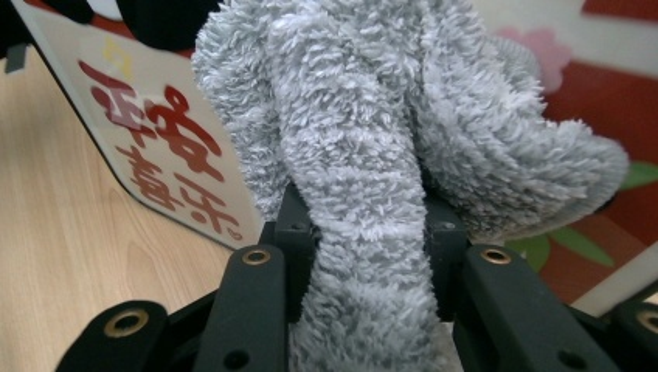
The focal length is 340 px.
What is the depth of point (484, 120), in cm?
7.2
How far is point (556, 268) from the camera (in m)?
0.131
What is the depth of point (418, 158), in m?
0.087
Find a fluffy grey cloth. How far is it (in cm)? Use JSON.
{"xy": [388, 132], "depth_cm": 7.8}
